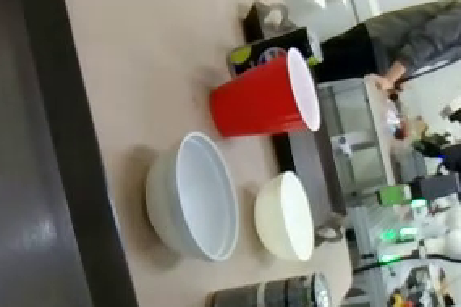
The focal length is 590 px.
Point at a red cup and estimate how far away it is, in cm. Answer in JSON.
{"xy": [272, 100], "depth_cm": 57.8}
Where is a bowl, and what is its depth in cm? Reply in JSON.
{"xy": [170, 194], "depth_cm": 45.7}
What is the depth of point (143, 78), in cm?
52.6
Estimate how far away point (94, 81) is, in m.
0.459
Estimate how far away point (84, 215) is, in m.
0.412
